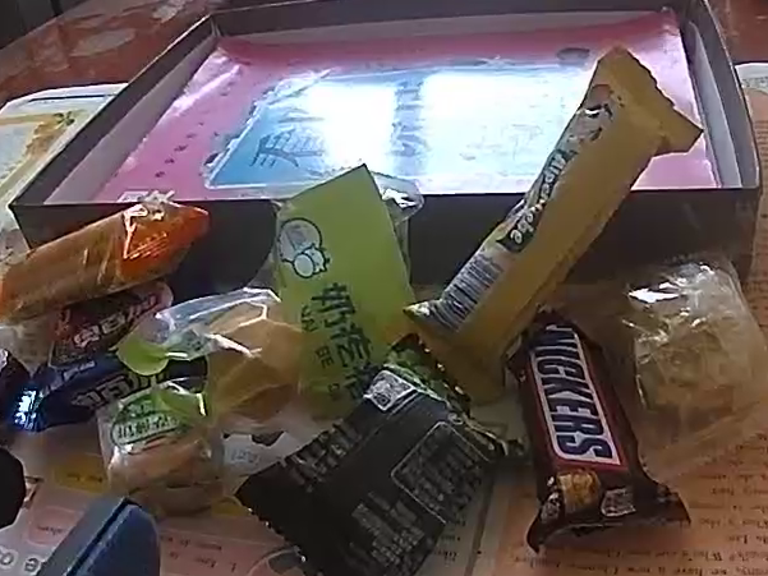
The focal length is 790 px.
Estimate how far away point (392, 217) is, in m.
0.25
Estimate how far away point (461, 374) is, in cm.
23.3
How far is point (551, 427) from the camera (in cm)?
20.7
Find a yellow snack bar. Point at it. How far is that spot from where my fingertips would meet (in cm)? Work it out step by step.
Where the fingertips would meet: at (494, 491), depth ~ 12.9 cm
Yellow snack bar: at (626, 123), depth ~ 23.0 cm
Forward = object depth - fingertip depth = 23.0 - 12.9 = 10.1 cm
Right of the fingertips ~ 4.1 cm
Down from the fingertips ~ -8.2 cm
Distance = sqrt(forward**2 + right**2 + down**2) = sqrt(10.1**2 + 4.1**2 + (-8.2)**2) = 13.6 cm
